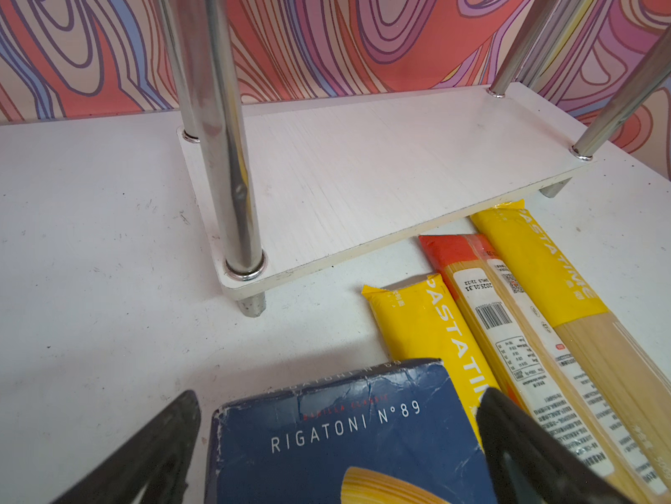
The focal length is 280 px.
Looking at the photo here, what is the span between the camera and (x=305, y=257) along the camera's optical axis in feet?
0.719

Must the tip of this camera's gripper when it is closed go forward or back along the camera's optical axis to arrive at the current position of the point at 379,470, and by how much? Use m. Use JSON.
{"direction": "forward", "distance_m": 0.054}

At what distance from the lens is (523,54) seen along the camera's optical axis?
40.5cm

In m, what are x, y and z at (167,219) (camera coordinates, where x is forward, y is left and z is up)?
(0.303, 0.180, 0.033)

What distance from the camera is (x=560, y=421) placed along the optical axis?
0.208 m

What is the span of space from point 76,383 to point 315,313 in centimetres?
18.3

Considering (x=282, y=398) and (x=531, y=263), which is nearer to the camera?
(x=282, y=398)

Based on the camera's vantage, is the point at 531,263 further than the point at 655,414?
Yes

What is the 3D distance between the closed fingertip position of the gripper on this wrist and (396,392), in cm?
9.0

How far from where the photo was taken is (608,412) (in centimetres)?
22.3

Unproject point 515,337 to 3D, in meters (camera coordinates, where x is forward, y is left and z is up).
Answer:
(0.244, -0.156, -0.069)

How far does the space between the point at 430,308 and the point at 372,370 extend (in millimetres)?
99

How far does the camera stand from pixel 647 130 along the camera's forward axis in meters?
0.563

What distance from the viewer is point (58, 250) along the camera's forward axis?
0.265m

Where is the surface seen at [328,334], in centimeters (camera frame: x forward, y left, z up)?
(25.5, 0.6, -6.9)

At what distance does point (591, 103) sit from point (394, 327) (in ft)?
2.499

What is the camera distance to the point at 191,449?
93 millimetres

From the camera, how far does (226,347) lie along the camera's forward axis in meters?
0.236

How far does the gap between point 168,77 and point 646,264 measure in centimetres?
71.1

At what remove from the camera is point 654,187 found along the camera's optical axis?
48.8 cm

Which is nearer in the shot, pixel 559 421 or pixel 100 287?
pixel 559 421

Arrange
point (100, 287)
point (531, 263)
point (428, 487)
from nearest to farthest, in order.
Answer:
point (428, 487) → point (100, 287) → point (531, 263)

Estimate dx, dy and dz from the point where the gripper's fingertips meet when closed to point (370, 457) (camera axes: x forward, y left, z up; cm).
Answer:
(5.7, -1.9, -5.3)

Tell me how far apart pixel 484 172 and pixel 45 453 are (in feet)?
1.427

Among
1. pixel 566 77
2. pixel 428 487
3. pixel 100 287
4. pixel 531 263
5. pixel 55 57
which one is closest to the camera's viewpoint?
pixel 428 487

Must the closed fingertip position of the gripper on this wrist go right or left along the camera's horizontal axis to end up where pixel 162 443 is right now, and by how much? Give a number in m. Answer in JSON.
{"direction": "left", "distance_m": 0.047}

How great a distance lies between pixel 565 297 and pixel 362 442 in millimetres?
259
